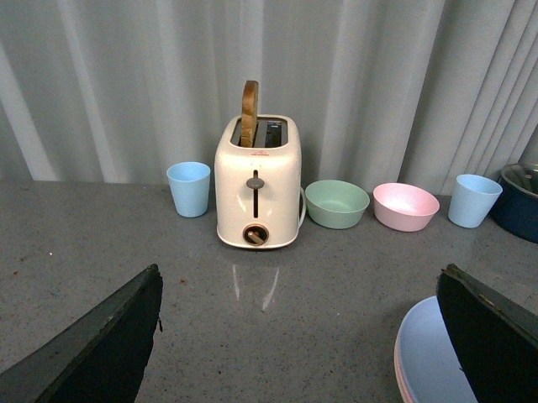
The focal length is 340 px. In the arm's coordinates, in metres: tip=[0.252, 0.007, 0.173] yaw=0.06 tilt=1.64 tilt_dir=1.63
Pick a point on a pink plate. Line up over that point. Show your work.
Pink plate: at (397, 370)
Going straight down, the gripper lands: below the image
Offset right in the image: about 0.127 m
Offset up in the image: about 0.146 m
Image right, in the arm's axes = (cos(yaw), sin(yaw)) = (cos(0.06), sin(0.06)) = (0.998, 0.060)
Image up, in the arm's axes = (-sin(yaw), cos(yaw)) = (-0.060, 0.998)
Move = offset right * image right + offset up * image up = 0.127 * (0.998, 0.060) + 0.146 * (-0.060, 0.998) = (0.118, 0.153) m
Goal = tip + move = (0.252, 0.007) + (0.118, 0.153) = (0.370, 0.160) m
Length of the move = sqrt(0.118^2 + 0.153^2) = 0.193 m
Lined up before moving (within 0.02 m)? 0.193 >= 0.02, so no
